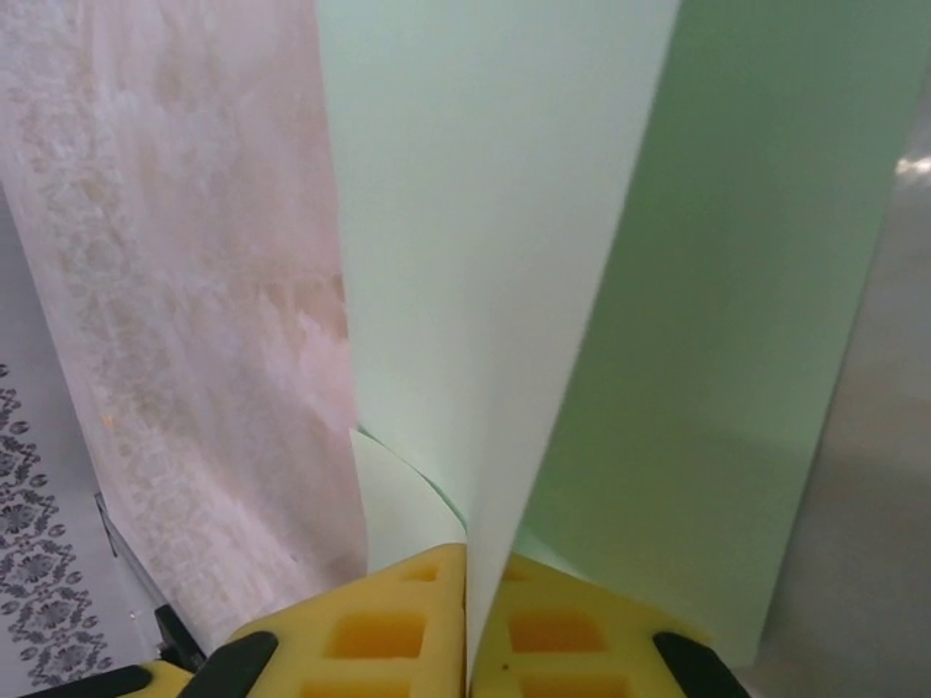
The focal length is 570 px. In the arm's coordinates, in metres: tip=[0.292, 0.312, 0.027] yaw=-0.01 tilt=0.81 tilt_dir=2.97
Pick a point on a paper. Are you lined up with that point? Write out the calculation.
Paper: at (495, 262)
Where the gripper would land if lowered vertically: (530, 531)
Gap right in the picture ≈ -0.008 m
Gap up in the picture ≈ 0.048 m
Picture right, in the arm's axes = (cos(yaw), sin(yaw)) = (cos(-0.01), sin(-0.01)) = (1.000, -0.010)
Picture up, in the arm's axes = (-sin(yaw), cos(yaw)) = (0.010, 1.000)
Move = gap right × picture right + gap up × picture up = -0.008 × (1.000, -0.010) + 0.048 × (0.010, 1.000) = (-0.008, 0.048) m
New position = tip + move = (0.292, 0.312) + (-0.008, 0.048) = (0.284, 0.360) m
Distance to move = √((-0.008)² + 0.048²) = 0.049 m
Lined up (within 0.02 m)? 0.049 ≥ 0.02, so no
